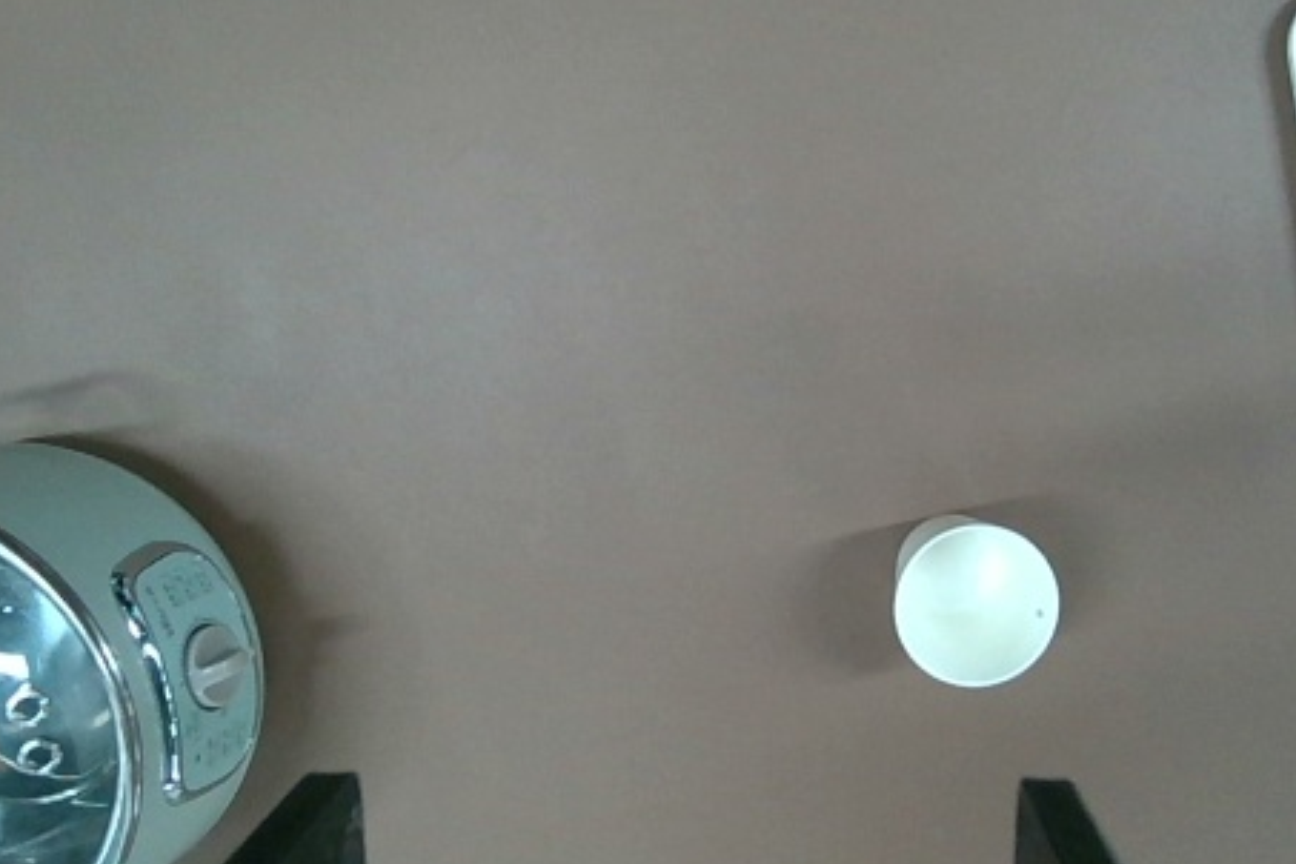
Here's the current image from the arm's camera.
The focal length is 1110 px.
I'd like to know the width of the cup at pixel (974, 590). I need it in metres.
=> Around 0.077 m across.
